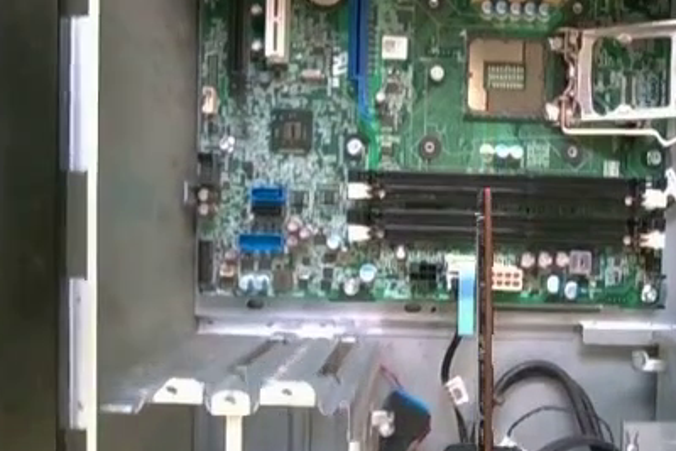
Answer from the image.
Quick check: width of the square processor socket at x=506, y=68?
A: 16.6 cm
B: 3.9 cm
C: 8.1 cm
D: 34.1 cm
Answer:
B
